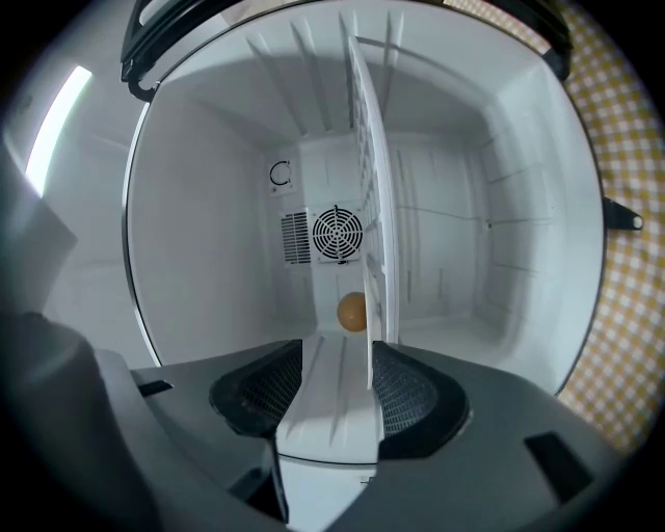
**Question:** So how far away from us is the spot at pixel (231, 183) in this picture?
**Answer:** approx. 0.182 m

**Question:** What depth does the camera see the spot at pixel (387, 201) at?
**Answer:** approx. 0.084 m

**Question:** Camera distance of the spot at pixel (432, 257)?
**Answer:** approx. 0.239 m

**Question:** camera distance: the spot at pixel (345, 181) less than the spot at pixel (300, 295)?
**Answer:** yes

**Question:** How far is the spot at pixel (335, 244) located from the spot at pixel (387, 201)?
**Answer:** approx. 0.170 m

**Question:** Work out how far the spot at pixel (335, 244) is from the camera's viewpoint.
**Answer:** approx. 0.252 m

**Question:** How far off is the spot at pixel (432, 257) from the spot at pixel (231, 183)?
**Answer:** approx. 0.331 m

